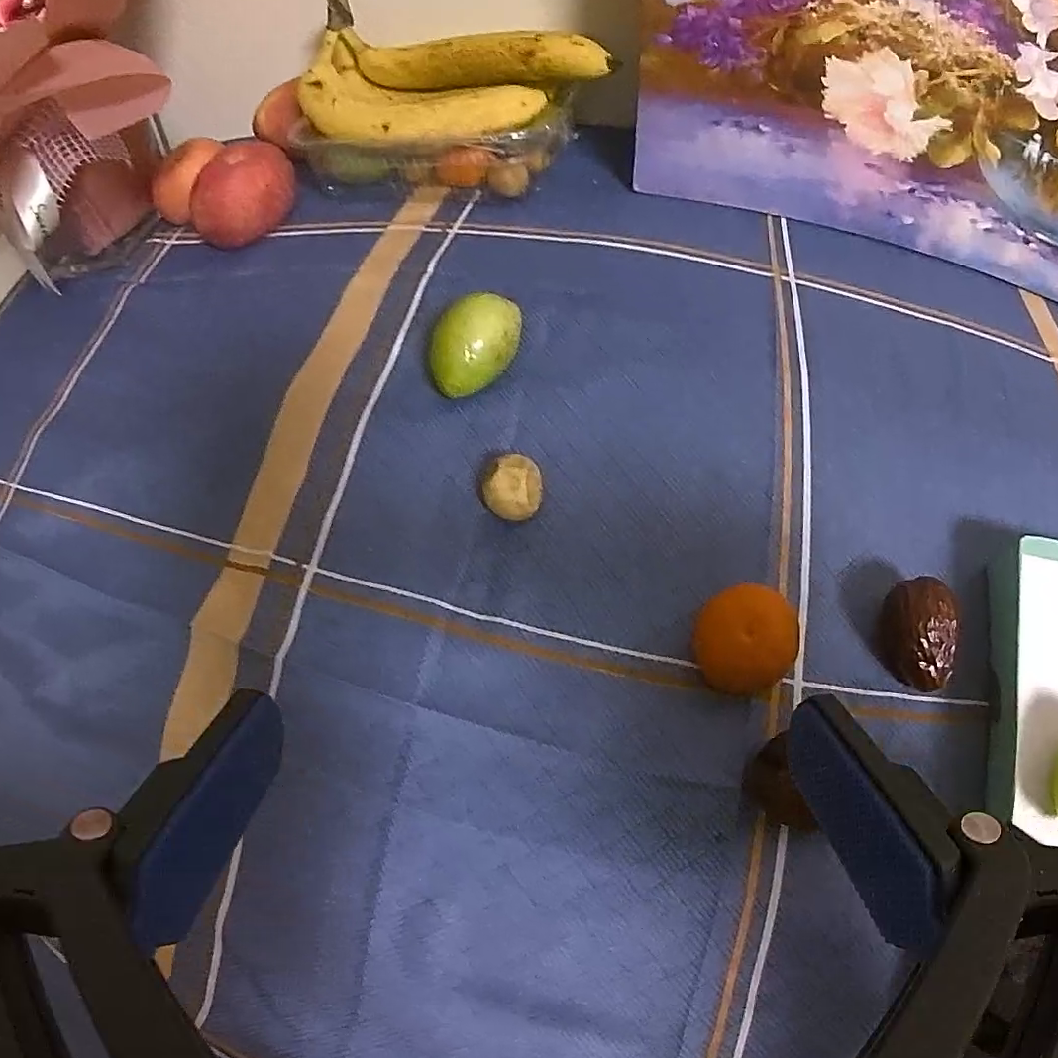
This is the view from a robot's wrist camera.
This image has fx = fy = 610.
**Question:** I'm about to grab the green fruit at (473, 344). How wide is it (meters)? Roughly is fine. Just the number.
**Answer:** 0.04

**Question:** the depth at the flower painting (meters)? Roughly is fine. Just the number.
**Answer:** 0.23

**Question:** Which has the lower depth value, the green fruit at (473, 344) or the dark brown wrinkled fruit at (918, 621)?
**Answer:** dark brown wrinkled fruit

